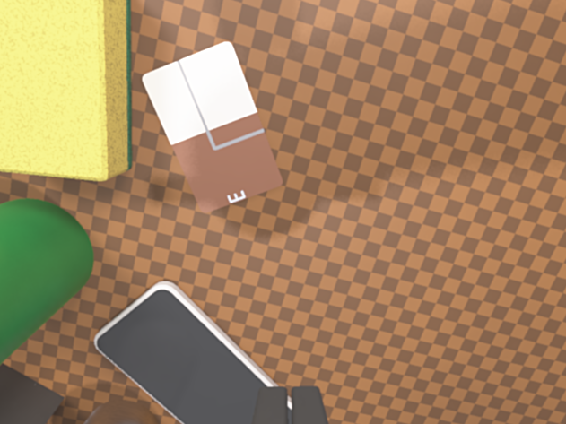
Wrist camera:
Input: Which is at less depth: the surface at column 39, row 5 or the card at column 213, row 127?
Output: surface at column 39, row 5
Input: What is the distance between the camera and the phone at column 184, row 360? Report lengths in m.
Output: 0.252
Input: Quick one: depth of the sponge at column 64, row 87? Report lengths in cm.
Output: 17.6
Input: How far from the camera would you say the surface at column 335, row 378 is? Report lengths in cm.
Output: 26.7
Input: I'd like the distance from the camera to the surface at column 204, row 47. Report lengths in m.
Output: 0.206
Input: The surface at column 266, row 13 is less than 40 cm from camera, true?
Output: yes
